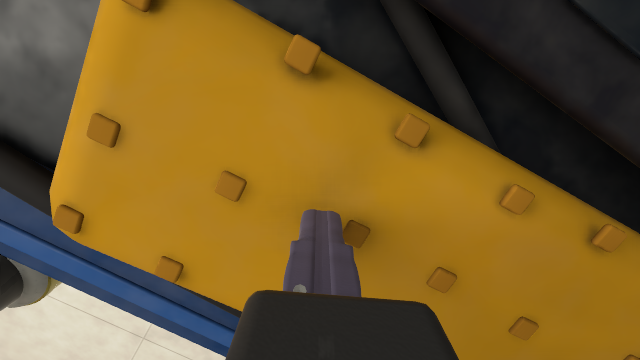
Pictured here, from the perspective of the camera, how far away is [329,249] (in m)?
0.123

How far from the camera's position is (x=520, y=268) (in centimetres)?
19.2

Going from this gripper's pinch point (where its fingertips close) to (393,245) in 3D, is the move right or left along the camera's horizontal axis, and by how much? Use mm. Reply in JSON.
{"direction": "right", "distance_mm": 47}

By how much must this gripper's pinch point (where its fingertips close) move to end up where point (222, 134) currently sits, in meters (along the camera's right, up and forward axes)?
(-0.057, 0.051, 0.000)

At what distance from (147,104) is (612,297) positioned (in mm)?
325

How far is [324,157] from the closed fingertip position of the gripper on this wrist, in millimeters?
39

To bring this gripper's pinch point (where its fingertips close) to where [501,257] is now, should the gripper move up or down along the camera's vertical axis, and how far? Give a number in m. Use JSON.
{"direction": "down", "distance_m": 0.026}

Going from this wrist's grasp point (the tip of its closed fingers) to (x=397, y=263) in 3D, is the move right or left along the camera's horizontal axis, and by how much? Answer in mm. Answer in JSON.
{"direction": "right", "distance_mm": 51}

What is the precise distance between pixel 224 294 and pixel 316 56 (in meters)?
0.166

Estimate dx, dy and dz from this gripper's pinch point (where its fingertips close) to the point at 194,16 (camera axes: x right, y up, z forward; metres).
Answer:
(-0.067, 0.112, -0.014)

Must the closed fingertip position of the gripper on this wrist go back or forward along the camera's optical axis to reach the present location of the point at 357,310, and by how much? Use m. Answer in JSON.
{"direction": "back", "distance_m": 0.122}

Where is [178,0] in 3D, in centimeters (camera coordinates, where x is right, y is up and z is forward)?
(-7.4, 9.4, 15.2)

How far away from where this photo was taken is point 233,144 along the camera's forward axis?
0.552ft

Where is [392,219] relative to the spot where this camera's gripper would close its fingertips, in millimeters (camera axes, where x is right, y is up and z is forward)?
(45, 0, 15)

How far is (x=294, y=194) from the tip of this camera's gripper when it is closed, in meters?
0.025

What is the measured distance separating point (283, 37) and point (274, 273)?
14.8cm

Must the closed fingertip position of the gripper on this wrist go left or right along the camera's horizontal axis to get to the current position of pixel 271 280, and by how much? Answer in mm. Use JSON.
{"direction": "left", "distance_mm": 33}

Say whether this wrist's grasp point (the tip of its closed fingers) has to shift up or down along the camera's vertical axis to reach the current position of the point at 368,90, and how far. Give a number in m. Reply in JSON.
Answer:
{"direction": "up", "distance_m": 0.079}

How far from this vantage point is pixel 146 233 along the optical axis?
185 millimetres

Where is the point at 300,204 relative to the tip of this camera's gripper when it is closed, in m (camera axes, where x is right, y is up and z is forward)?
(-0.012, 0.010, 0.012)
